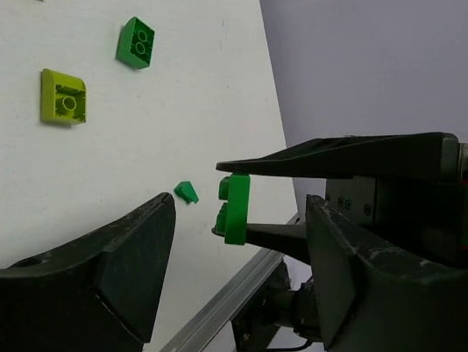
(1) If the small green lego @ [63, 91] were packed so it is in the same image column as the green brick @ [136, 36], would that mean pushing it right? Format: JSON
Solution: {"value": "yes"}
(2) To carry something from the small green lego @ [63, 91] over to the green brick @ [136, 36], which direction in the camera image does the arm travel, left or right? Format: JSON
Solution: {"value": "right"}
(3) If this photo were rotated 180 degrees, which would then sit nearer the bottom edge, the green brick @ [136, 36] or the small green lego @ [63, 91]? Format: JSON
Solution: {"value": "the green brick"}
